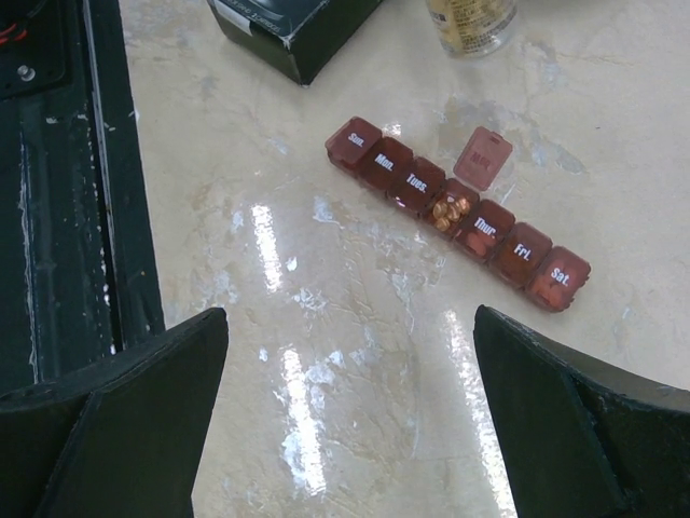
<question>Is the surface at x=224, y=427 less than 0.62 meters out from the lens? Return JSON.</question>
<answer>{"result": true}</answer>
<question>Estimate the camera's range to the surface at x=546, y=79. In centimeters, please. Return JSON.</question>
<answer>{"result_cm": 33.3}</answer>
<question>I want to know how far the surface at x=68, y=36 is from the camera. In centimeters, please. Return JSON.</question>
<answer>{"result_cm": 39.6}</answer>
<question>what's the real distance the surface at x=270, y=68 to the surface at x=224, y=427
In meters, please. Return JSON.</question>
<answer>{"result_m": 0.294}</answer>
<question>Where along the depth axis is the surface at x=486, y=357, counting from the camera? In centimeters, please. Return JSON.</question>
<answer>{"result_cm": 13.4}</answer>
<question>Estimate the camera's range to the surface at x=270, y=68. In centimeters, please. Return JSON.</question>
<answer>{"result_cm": 36.6}</answer>
